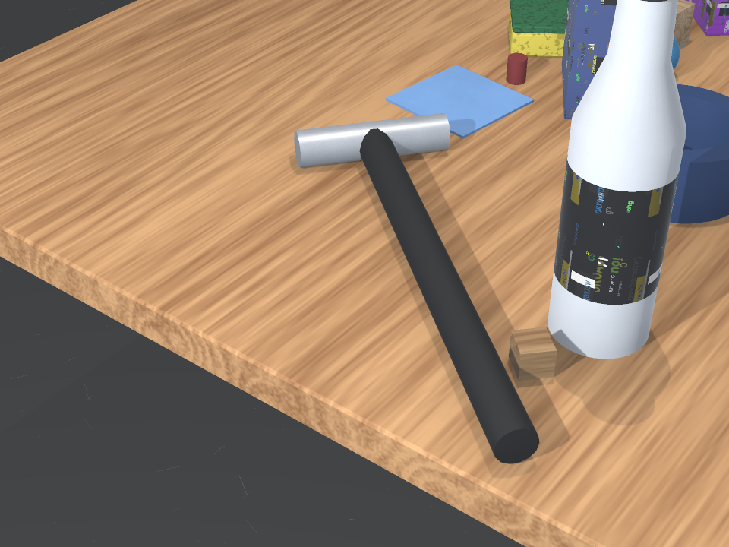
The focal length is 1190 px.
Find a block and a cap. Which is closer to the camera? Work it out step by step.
Block: pixel (532, 353), depth ≈ 66.4 cm
Cap: pixel (516, 68), depth ≈ 95.1 cm
Comparison: 66.4 < 95.1
Answer: block
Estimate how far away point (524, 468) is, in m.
0.622
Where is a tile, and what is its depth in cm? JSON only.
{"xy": [461, 99], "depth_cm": 93.5}
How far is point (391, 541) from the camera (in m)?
1.514
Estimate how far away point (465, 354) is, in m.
0.660
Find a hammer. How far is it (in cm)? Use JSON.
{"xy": [430, 264], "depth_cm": 72.3}
